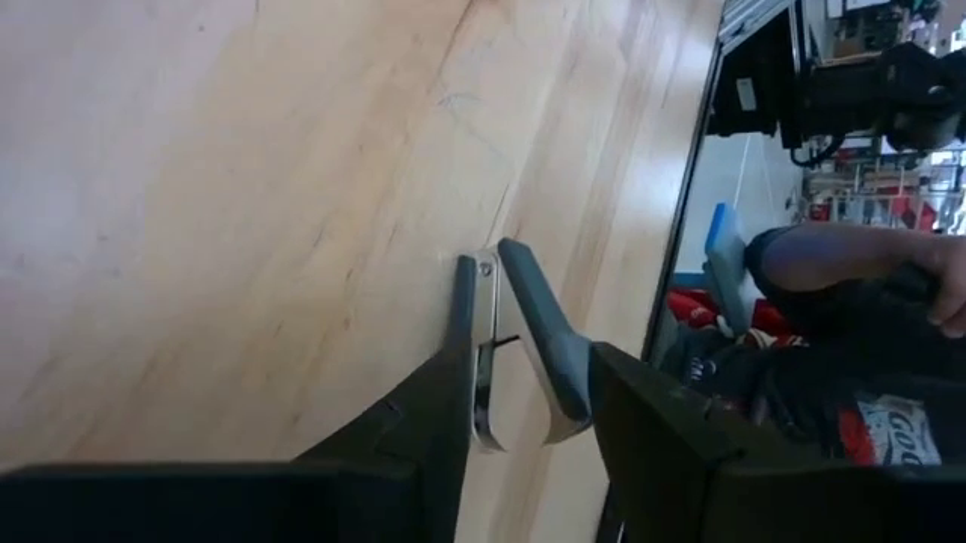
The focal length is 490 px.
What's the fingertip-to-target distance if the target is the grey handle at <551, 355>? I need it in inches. 0.3 inches
